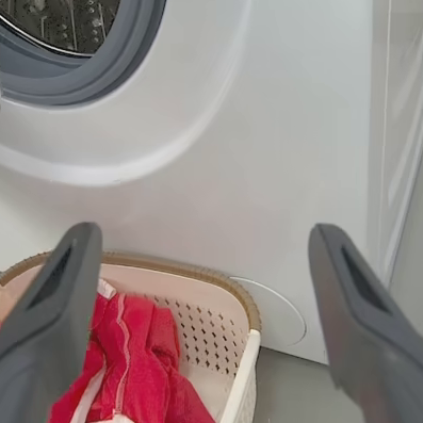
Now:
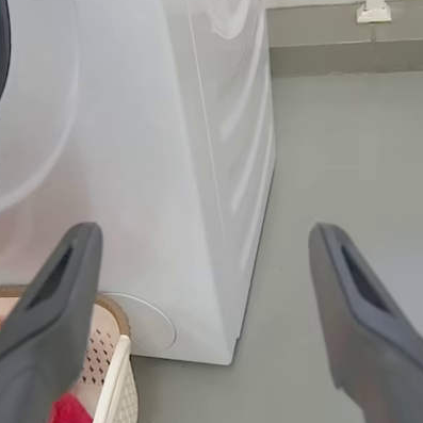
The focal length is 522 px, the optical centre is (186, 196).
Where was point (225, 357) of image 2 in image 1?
hidden
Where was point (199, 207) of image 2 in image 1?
[365, 197]
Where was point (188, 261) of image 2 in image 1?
hidden
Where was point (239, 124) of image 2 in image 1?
[407, 99]
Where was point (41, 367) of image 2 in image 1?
on the gripper
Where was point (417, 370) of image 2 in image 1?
on the gripper
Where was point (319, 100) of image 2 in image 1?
out of view
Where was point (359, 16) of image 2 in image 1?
out of view
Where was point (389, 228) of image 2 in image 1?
out of view
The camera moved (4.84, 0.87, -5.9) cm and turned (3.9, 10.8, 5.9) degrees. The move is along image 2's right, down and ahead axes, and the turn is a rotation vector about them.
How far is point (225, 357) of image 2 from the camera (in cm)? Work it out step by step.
Same point in image 1: hidden, so can't triangulate
Depth ≈ 60.8 cm
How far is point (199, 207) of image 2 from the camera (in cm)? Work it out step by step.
Same point in image 1: (365, 197)
Lens distortion: small
Without the rotation = (365, 197) rotated by (-3.9, -10.8, -5.9) degrees = (262, 219)
Disparity in x = 262 − 199 = 63 px
Pixels from centre = 262 − 186 = 76 px
Depth = (focal length × move right − pixels from centre × move ahead) / disparity = (522 × 4.84 − 76 × (-5.9)) / 63 = (2526.48 − (-448.4)) / 63 = 2974.88 / 63 = 47.2 cm
